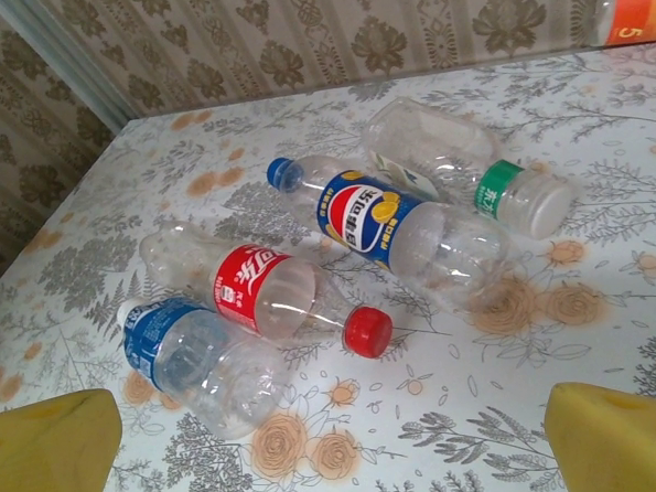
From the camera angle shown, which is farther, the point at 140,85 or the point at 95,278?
the point at 140,85

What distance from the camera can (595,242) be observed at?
28.0 cm

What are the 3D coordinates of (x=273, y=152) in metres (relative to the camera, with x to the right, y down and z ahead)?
(-0.062, -0.106, 0.491)

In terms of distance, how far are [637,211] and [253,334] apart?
0.28 metres

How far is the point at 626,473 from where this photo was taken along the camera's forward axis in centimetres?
7.1

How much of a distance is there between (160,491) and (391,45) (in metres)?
0.48

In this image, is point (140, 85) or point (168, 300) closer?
point (168, 300)

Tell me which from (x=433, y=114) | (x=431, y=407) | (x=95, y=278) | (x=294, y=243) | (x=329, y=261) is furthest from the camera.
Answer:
(x=95, y=278)

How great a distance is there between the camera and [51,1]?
61.5 cm

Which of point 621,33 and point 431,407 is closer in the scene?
point 431,407

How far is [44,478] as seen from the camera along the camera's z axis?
7.1 centimetres

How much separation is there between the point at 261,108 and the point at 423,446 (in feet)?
1.50

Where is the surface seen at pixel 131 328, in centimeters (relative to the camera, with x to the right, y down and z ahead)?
(-14.3, 6.0, 31.2)

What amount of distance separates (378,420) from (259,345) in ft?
0.32

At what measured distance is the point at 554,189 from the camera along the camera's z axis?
0.861 ft

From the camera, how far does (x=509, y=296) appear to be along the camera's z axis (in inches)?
11.08

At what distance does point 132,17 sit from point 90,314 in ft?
1.37

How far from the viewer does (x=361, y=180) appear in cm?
31.8

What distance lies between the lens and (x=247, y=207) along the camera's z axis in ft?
1.47

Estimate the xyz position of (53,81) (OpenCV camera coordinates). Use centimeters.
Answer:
(-43.7, -26.2, 67.4)

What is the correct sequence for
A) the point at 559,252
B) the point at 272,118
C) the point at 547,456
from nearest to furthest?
1. the point at 547,456
2. the point at 559,252
3. the point at 272,118

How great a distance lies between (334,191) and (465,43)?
270 millimetres

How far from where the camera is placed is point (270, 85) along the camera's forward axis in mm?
607
